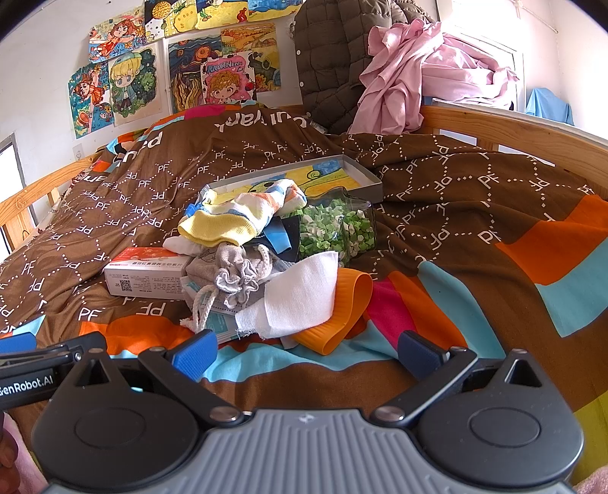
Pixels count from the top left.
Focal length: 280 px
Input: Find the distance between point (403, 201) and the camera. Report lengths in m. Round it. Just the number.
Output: 0.44
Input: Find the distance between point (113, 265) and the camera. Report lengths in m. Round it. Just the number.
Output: 0.33
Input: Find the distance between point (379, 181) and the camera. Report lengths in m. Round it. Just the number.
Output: 0.48
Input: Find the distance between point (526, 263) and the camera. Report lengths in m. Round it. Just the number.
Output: 0.23
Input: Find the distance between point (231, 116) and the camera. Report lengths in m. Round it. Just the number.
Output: 0.81
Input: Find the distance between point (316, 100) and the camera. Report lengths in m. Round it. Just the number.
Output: 0.91
